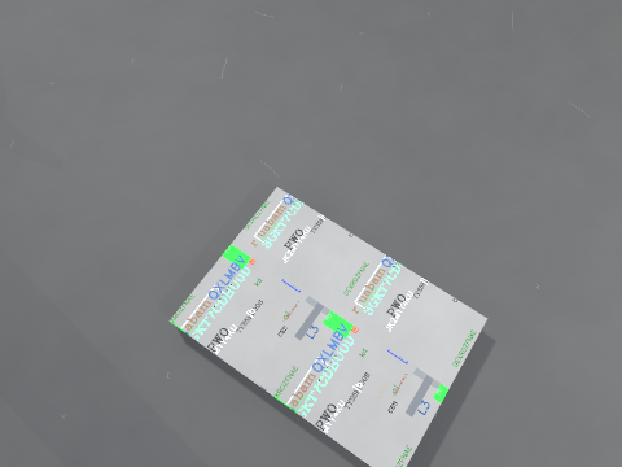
What's the distance from my viewpoint to the book @ (332, 330) in millimetres?
422 millimetres
Please report the distance between the lens and the surface at (386, 134). Answer in millimetres.
523 millimetres
From where this photo was taken, how far away is the surface at (127, 295) in millimetres?
463 millimetres
what is distance of the surface at (425, 276) to the camera
Answer in millimetres.
463 millimetres
Looking at this photo, what's the depth of the surface at (585, 343) in millimetres?
437 millimetres
From this vantage point, how far off is the surface at (391, 161) in millimetres?
510 millimetres
